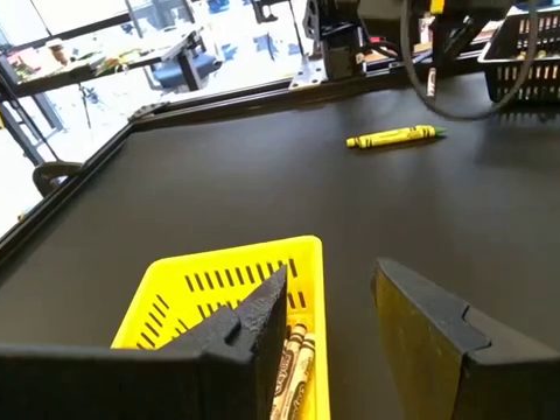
(1) Find how much deeper point (x=67, y=100) is than the yellow basket @ (x=228, y=260) in this image.
Solution: 3283 millimetres
(2) Find how much deeper point (x=11, y=84) is than point (x=550, y=267) in this image.
Solution: 1651 millimetres
(3) Find how much deeper point (x=65, y=132) is than point (x=138, y=170) in this image.
Solution: 3069 millimetres
(4) Find how much deeper point (x=131, y=191) is than point (x=251, y=196) in this image.
Solution: 82 millimetres
(5) Measure the straight-line distance from point (x=138, y=170) to the yellow basket @ (x=228, y=260).
Solution: 337 millimetres
(6) Estimate the true distance between point (x=67, y=100) and point (x=131, y=191).
Solution: 3661 millimetres
